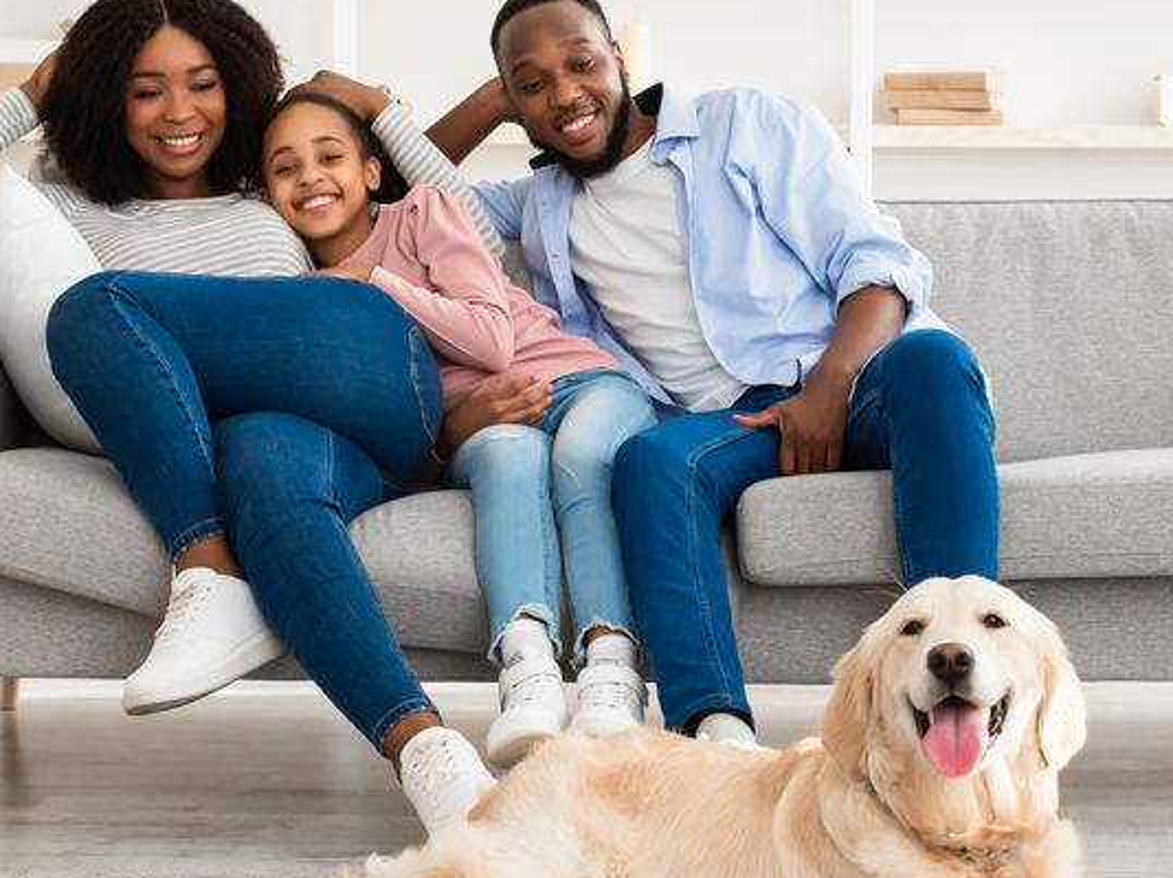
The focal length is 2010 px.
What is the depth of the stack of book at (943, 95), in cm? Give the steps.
Edges: (886, 98), (1001, 98)
Real size ≈ 26.3 cm
Size in pixels = 1001 - 886 = 115 px
Distance from the camera = focal length · real size / size in pixels = 2010 · 26.3 / 115 = 459.7 cm
